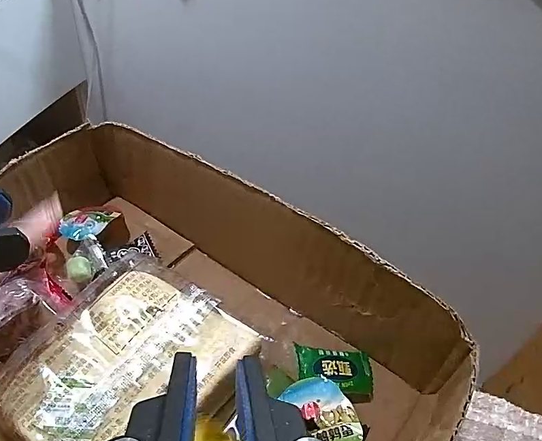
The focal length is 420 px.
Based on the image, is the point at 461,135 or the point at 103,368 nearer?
the point at 103,368

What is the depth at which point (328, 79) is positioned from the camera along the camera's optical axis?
1.839ft

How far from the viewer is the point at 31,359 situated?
0.16 metres

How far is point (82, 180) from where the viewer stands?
26.1 cm

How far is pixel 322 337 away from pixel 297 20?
1.474 ft

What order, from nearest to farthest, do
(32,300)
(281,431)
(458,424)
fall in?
(281,431)
(458,424)
(32,300)

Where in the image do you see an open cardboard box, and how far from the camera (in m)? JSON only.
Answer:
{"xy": [278, 239], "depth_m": 0.214}

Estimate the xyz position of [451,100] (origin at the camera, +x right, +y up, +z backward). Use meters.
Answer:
(0.243, 0.162, -0.510)

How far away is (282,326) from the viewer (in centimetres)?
22.0

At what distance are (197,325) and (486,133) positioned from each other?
502 millimetres

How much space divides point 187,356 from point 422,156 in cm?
54.2

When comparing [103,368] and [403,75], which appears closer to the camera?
[103,368]

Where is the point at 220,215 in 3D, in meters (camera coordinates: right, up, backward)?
(-0.028, 0.003, -0.231)

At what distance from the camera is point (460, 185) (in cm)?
58.2

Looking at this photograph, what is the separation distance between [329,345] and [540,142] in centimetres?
47.3

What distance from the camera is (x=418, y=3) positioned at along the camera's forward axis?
1.466 feet

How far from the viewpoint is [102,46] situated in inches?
25.74

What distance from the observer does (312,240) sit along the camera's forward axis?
0.20 m

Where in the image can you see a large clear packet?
(107, 348)
